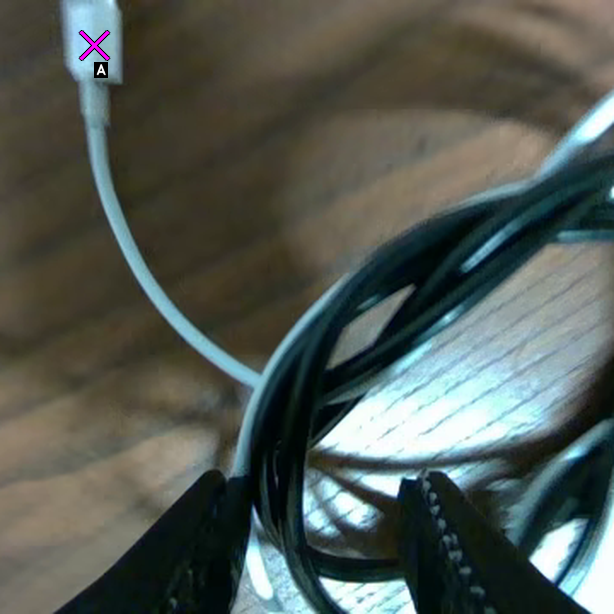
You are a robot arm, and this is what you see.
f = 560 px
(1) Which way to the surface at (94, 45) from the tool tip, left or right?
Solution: left
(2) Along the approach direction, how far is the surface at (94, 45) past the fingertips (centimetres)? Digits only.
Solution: 5.0
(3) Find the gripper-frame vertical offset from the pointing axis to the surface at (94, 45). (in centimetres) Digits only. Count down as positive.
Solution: -7.1
